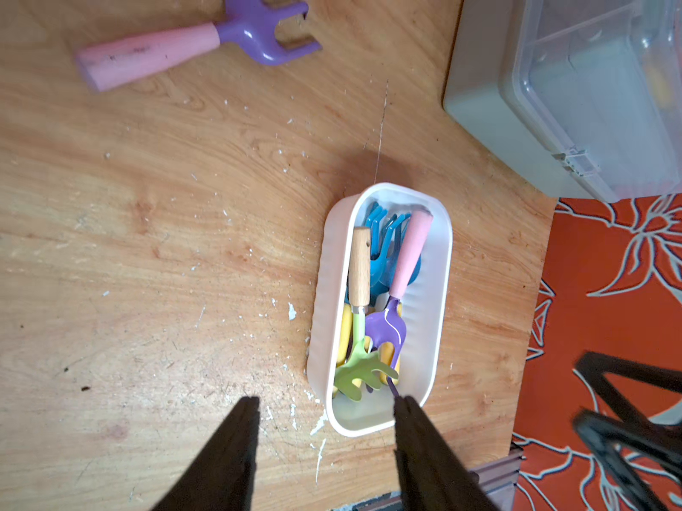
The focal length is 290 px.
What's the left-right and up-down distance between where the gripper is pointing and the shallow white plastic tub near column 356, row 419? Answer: right by 1.4 inches; down by 8.1 inches
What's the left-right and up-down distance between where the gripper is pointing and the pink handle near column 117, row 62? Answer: left by 5.6 inches; up by 4.2 inches
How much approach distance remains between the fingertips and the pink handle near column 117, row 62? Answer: around 6.7 inches
